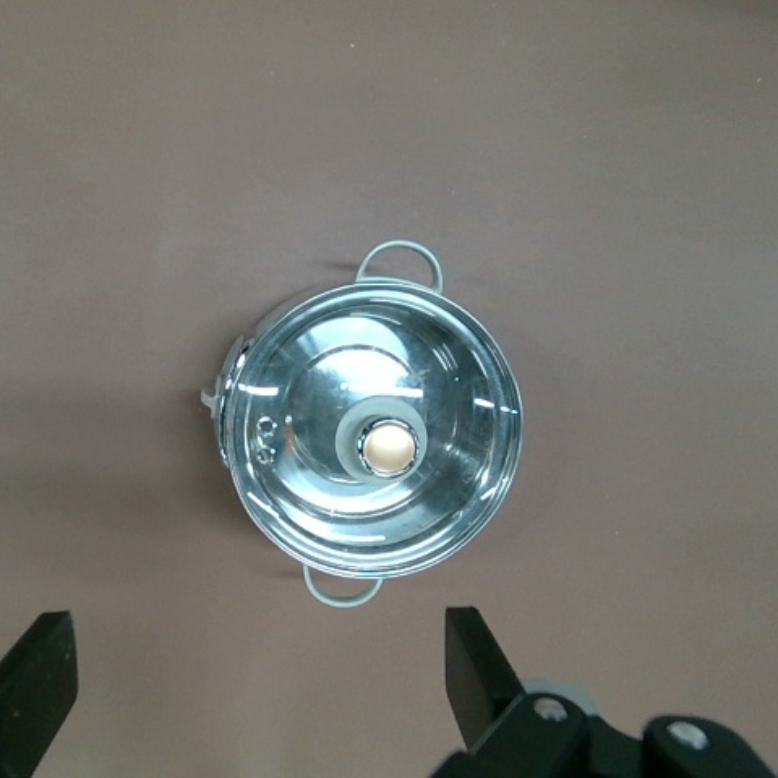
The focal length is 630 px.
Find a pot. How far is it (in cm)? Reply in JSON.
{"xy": [368, 404], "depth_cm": 47.1}
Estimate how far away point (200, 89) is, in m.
0.586
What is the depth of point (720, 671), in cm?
69.9
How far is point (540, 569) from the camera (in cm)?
66.9
